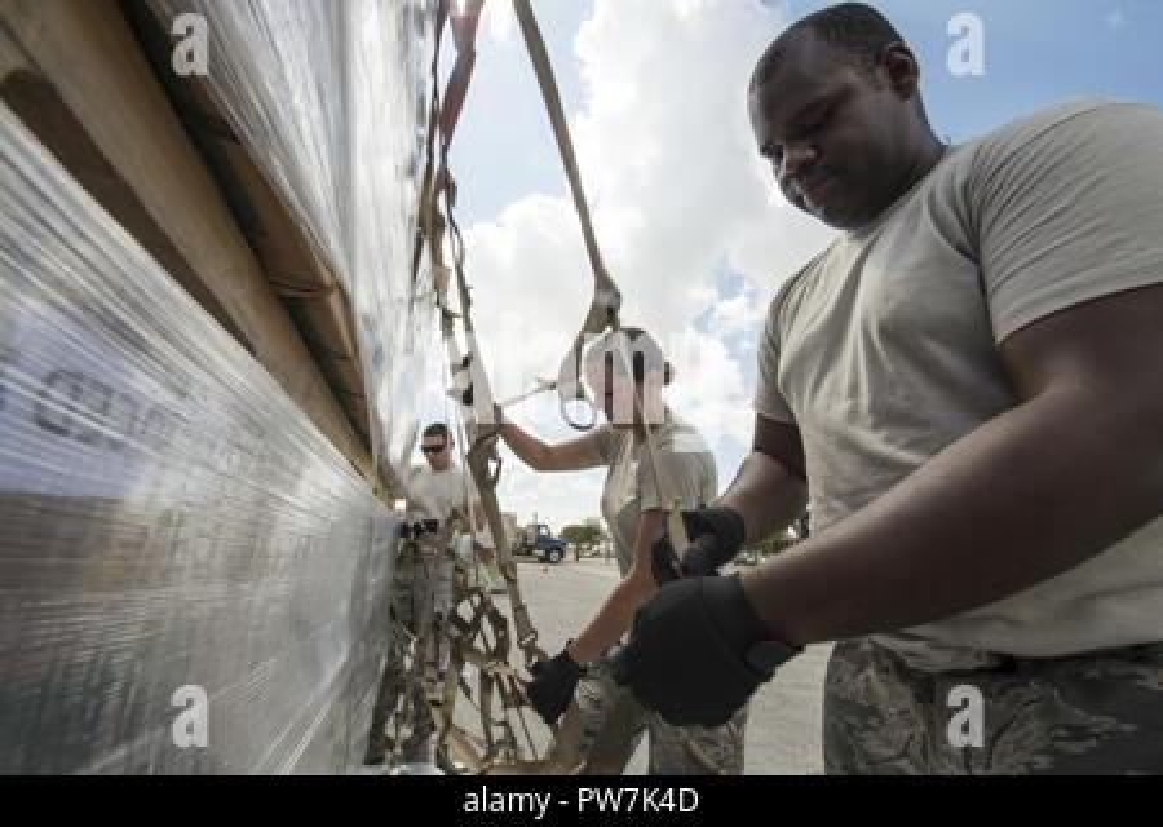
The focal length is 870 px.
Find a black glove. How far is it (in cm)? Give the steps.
Pixel: (699, 652)
Opposite edges: (621, 683), (766, 626)
Span in the image = √((766 − 621)² + (683 − 626)²) = 156 px
Real span ≈ 17.3 cm
Depth = focal length × real span / span in the image = 870 × 17.3 / 156 = 96.5 cm
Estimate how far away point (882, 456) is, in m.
1.166
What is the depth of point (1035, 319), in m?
0.913
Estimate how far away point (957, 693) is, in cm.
113.3
